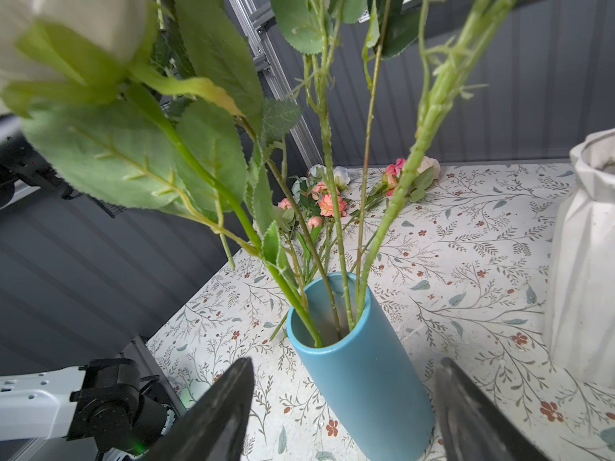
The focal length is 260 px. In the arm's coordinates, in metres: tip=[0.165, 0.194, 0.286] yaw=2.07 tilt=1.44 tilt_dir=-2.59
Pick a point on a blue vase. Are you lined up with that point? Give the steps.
Blue vase: pixel (361, 370)
Where the gripper would land if lowered vertically: below the picture
Offset right in the picture ≈ -0.021 m
Offset up in the picture ≈ 0.049 m
Picture right, in the arm's axes = (cos(yaw), sin(yaw)) = (cos(2.07), sin(2.07)) = (-0.479, 0.878)
Picture up, in the arm's axes = (-sin(yaw), cos(yaw)) = (-0.878, -0.479)
Move = offset right * picture right + offset up * picture up = -0.021 * (-0.479, 0.878) + 0.049 * (-0.878, -0.479) = (-0.033, -0.042) m
New position = tip + move = (0.165, 0.194) + (-0.033, -0.042) = (0.132, 0.152) m
Distance to move = sqrt((-0.033)^2 + (-0.042)^2) = 0.053 m
Lined up (within 0.02 m)? 0.053 >= 0.02, so no
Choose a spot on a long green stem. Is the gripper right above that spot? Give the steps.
Long green stem: pixel (466, 58)
Where the gripper would land if lowered vertically: below the picture
Offset right in the picture ≈ 0.072 m
Offset up in the picture ≈ 0.053 m
Picture right, in the arm's axes = (cos(yaw), sin(yaw)) = (cos(2.07), sin(2.07)) = (-0.479, 0.878)
Picture up, in the arm's axes = (-sin(yaw), cos(yaw)) = (-0.878, -0.479)
Move = offset right * picture right + offset up * picture up = 0.072 * (-0.479, 0.878) + 0.053 * (-0.878, -0.479) = (-0.081, 0.038) m
New position = tip + move = (0.165, 0.194) + (-0.081, 0.038) = (0.084, 0.232) m
Distance to move = sqrt((-0.081)^2 + 0.038^2) = 0.089 m
Lined up (within 0.02 m)? 0.089 >= 0.02, so no
